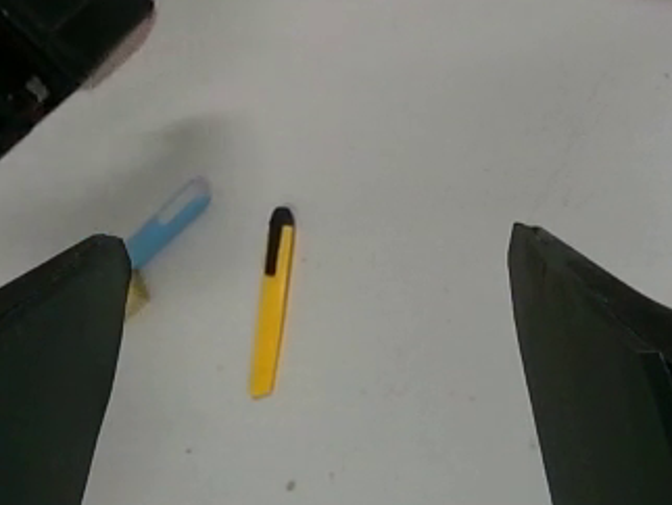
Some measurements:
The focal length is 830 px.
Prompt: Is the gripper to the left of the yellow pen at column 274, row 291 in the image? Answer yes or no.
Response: no

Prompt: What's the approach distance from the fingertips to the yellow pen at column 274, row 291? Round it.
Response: I'd say 0.15 m.

